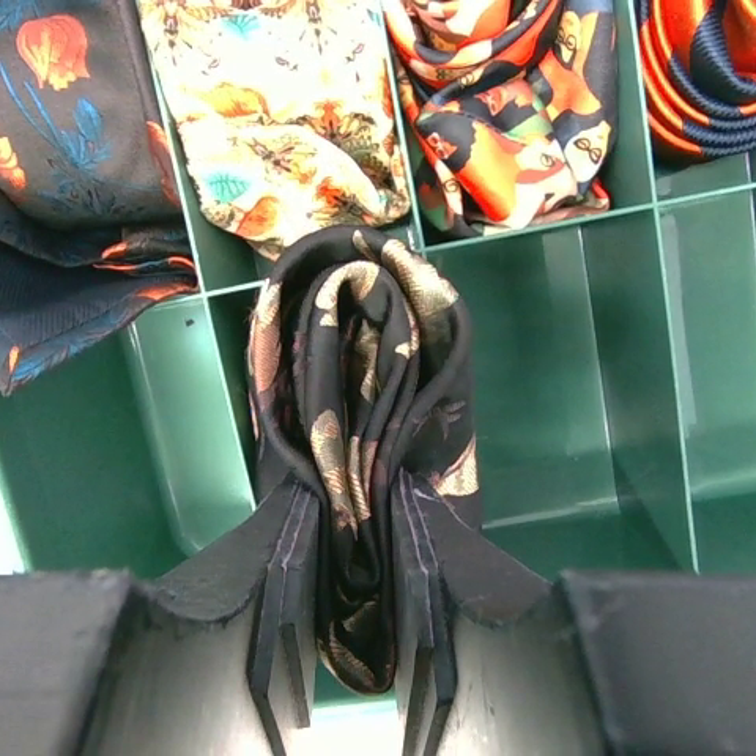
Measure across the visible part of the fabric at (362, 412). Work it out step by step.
Real size ≈ 8.7 cm
Edges: (352, 228), (378, 692)
Size in the image = √((378 − 352)² + (692 − 228)²) = 465 px
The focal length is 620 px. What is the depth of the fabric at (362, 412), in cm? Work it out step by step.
Depth = focal length × real size / size in the image = 620 × 8.7 / 465 = 11.6 cm
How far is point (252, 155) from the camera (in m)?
0.165
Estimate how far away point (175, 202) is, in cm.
18.4
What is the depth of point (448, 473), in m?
0.135
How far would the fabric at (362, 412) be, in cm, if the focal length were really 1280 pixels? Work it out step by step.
Depth = focal length × real size / size in the image = 1280 × 8.7 / 465 = 23.9 cm
